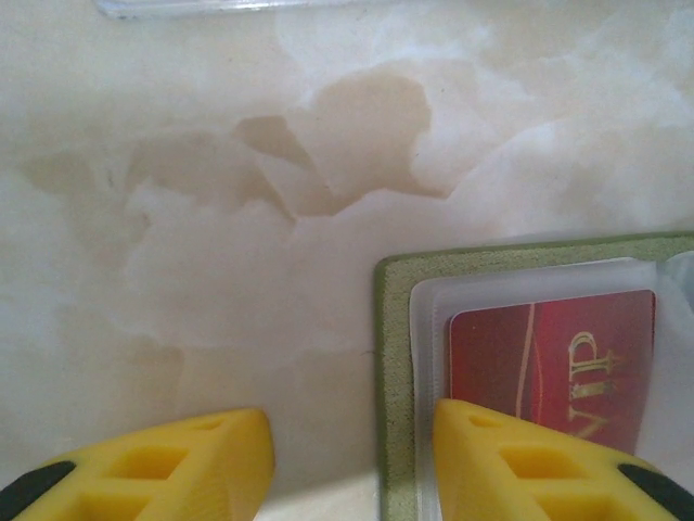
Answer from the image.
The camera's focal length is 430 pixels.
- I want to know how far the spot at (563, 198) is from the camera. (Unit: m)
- 0.104 m or so.
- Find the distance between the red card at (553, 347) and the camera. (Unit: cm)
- 10.8 cm.
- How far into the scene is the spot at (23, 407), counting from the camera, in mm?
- I'd estimate 76 mm.
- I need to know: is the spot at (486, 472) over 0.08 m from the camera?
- no
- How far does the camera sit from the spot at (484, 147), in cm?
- 9.5 cm or so.
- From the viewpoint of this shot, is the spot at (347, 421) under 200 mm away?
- yes
